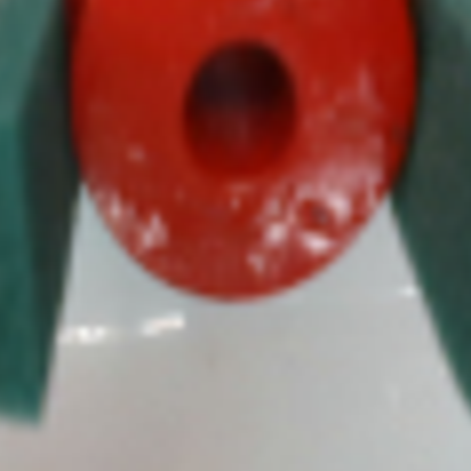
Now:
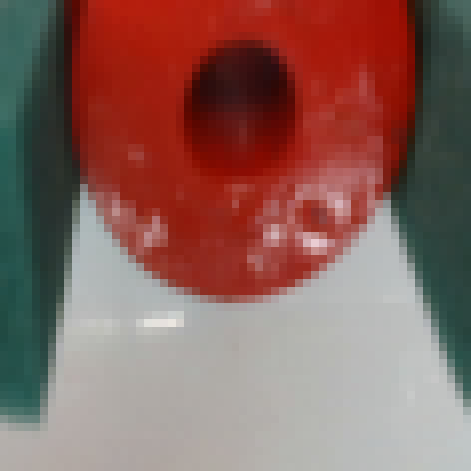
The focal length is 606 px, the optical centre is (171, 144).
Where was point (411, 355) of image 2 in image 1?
[422, 353]
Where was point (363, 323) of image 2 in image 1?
[374, 321]
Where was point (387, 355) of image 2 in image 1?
[398, 353]
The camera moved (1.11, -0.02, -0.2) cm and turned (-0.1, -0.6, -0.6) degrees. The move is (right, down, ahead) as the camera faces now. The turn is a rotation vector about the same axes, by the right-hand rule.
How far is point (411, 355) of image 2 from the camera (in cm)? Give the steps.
Same point in image 1: (422, 353)
Lens distortion: too large to triangulate
Depth by eye ~ 40.7 cm
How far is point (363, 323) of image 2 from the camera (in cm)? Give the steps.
Same point in image 1: (374, 321)
Lens distortion: too large to triangulate
Depth by eye ~ 40.1 cm
